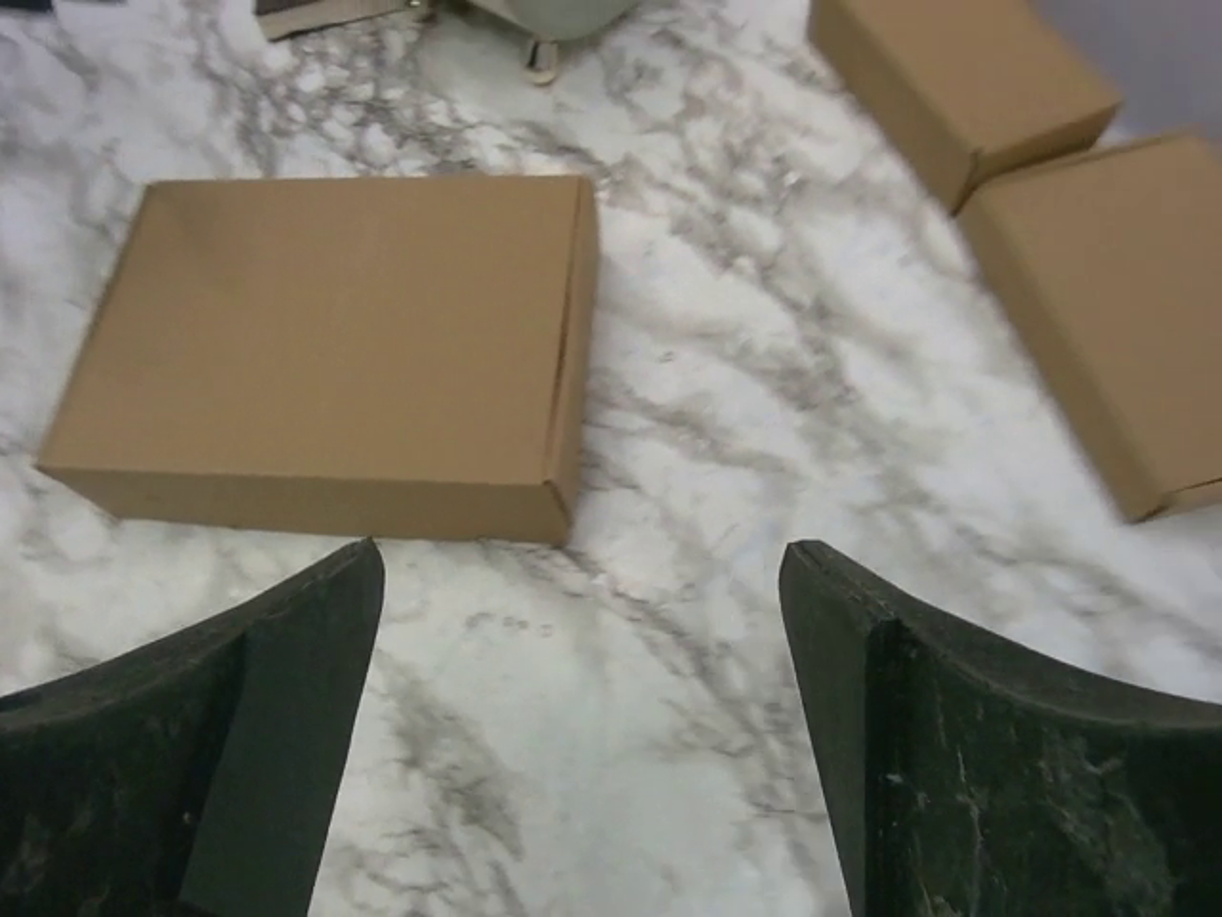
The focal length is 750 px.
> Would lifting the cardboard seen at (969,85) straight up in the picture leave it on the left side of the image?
No.
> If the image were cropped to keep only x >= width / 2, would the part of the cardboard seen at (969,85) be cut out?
No.
